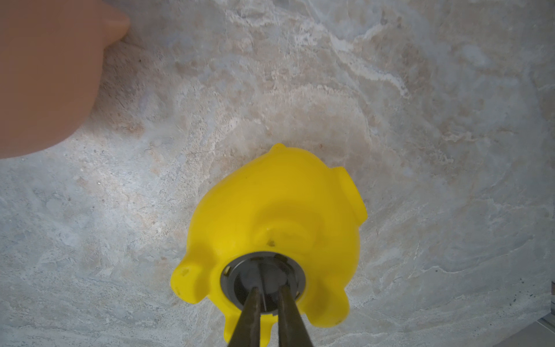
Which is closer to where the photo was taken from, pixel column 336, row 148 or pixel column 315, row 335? Pixel column 336, row 148.
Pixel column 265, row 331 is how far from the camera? 3.9 inches.
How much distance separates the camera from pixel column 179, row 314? 8.6 inches.
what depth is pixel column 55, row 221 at 6.8 inches.
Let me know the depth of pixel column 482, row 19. 7.3 inches.
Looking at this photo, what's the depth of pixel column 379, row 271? 9.8 inches.
